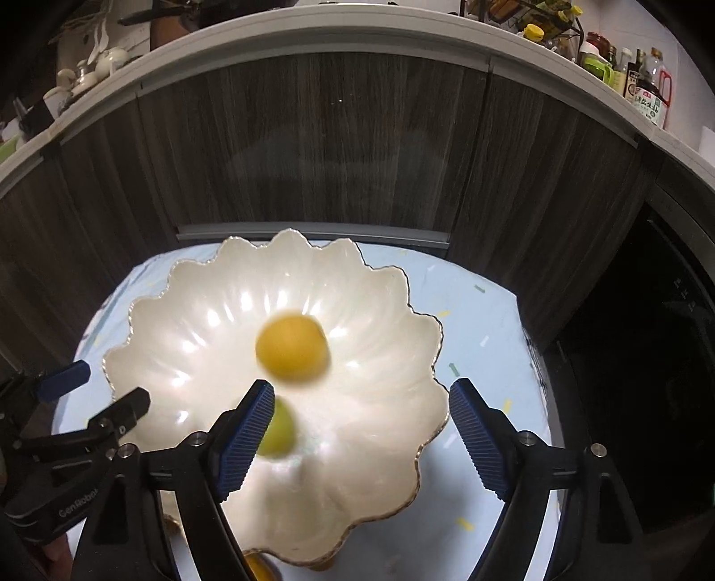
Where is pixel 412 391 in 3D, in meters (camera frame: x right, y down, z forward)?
(0.037, 0.062, 0.194)

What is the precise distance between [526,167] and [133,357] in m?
0.59

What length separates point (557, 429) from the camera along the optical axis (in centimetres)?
56.9

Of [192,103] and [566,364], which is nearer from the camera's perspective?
[192,103]

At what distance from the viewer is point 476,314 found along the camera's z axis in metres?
0.29

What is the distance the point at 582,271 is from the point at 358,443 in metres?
0.65

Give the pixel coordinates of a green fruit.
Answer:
[279,427]

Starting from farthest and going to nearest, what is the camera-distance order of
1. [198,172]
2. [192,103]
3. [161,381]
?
[198,172]
[192,103]
[161,381]

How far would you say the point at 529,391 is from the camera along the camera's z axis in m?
0.22

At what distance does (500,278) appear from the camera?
558 millimetres

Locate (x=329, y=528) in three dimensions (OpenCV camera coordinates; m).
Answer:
(-0.019, 0.131, 0.124)

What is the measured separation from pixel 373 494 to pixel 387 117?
440 millimetres

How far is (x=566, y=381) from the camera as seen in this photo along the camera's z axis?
0.57 meters

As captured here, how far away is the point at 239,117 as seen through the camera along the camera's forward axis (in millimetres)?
325

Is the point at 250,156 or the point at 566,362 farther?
the point at 566,362

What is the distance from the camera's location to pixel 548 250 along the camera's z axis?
48.5 cm

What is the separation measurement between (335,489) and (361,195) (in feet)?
1.39

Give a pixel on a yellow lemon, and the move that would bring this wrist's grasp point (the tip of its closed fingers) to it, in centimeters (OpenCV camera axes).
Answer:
(292, 348), offset (-5.5, -0.4, 8.3)

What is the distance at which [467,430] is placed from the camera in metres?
0.09
